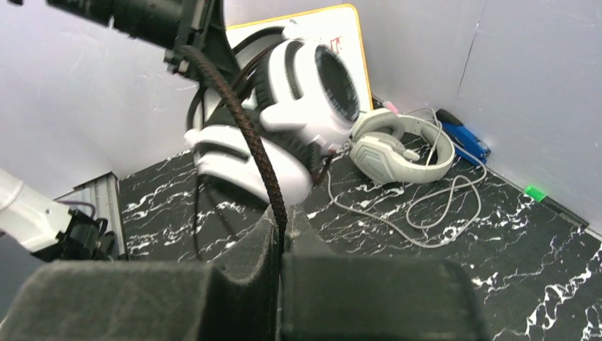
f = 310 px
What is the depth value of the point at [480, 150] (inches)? 24.7
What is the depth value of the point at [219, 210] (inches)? 25.8
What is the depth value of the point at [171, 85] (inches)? 29.1
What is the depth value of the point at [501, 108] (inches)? 22.7
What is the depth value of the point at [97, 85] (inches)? 26.2
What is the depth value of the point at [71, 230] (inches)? 19.0
